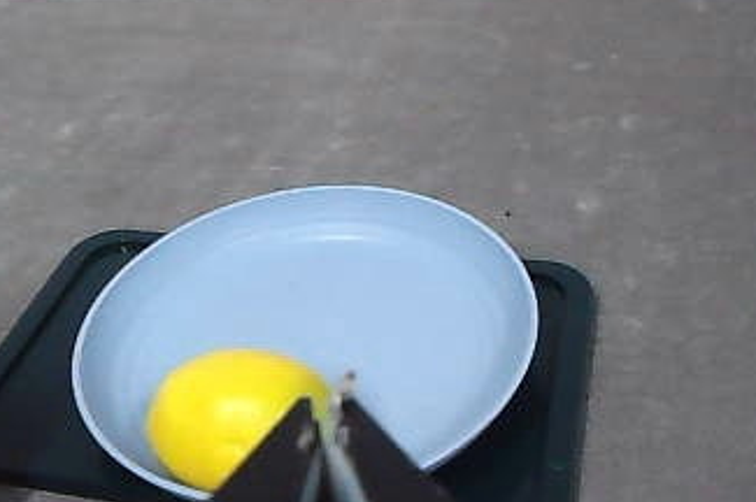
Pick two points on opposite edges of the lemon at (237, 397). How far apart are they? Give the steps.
Real span ≈ 6.0 cm
Edge pixels: (158, 457), (290, 358)
Span in pixels = √((290 − 158)² + (457 − 358)²) = 165 px
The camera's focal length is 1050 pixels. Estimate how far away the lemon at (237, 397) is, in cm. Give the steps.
Depth = focal length × real span / span in pixels = 1050 × 6.0 / 165 = 38.2 cm
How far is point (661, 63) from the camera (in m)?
0.653
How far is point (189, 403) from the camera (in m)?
0.383
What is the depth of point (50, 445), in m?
0.448
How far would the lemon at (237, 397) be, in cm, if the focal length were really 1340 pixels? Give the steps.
Depth = focal length × real span / span in pixels = 1340 × 6.0 / 165 = 48.7 cm
